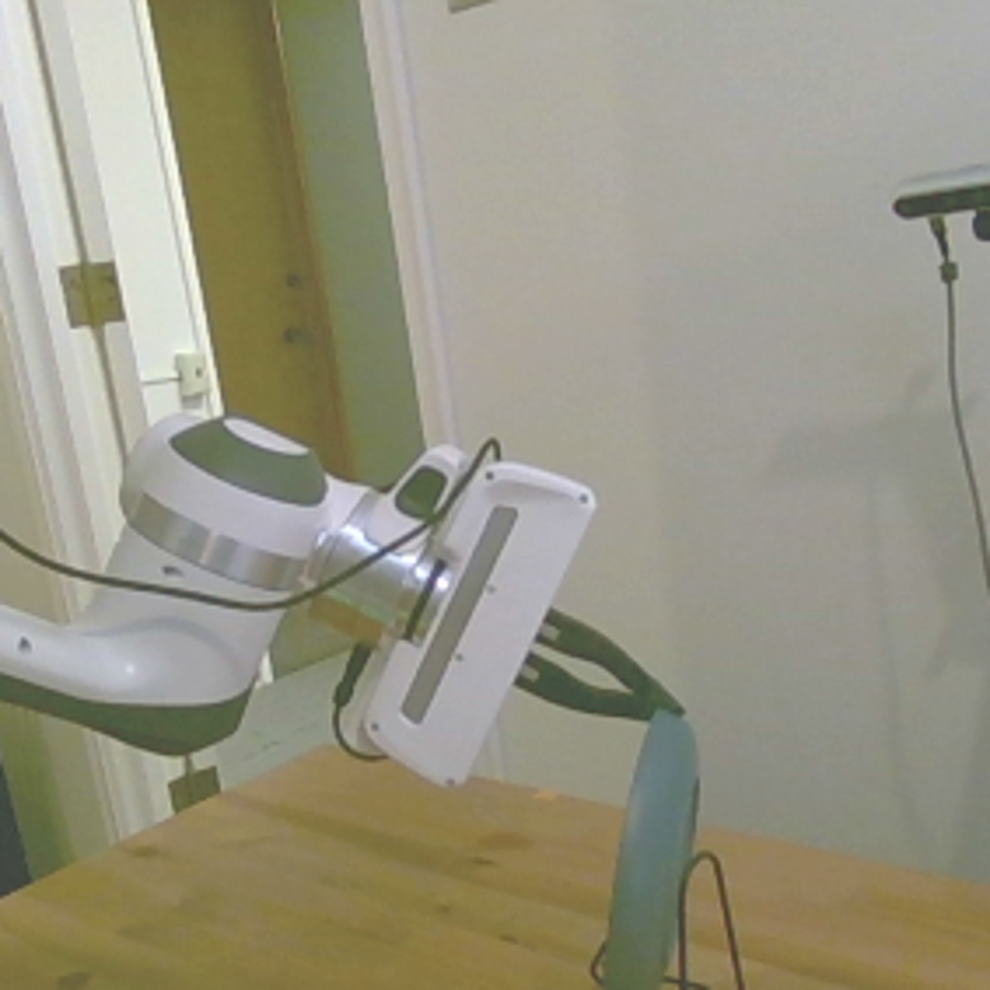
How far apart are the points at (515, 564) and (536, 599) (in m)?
0.024
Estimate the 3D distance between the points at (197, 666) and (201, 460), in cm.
10.6
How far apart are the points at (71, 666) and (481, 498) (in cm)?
25.0
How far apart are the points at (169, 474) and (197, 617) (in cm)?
7.5
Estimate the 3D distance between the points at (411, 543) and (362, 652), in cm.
8.4
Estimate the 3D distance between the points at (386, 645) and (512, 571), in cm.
8.8
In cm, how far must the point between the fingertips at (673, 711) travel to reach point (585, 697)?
5.4
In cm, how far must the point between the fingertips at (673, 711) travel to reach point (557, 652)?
7.9
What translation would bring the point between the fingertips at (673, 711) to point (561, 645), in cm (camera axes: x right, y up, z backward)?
-6.7, 4.0, 1.1
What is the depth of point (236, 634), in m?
0.715
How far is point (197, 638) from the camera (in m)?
0.706
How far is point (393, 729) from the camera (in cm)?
82.1
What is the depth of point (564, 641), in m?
0.814
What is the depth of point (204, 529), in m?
0.695
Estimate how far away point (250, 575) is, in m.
0.707
